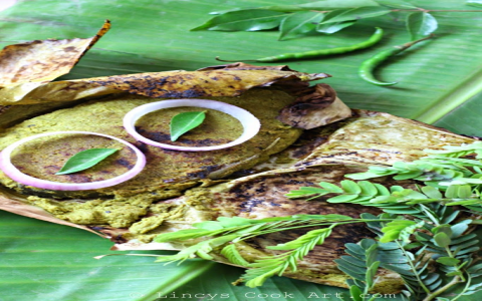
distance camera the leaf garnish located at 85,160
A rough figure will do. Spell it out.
Twenty-five centimetres.

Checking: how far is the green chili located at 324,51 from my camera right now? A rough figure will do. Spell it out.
Thirty-six centimetres.

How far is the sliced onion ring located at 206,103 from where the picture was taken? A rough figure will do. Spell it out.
Twenty-eight centimetres.

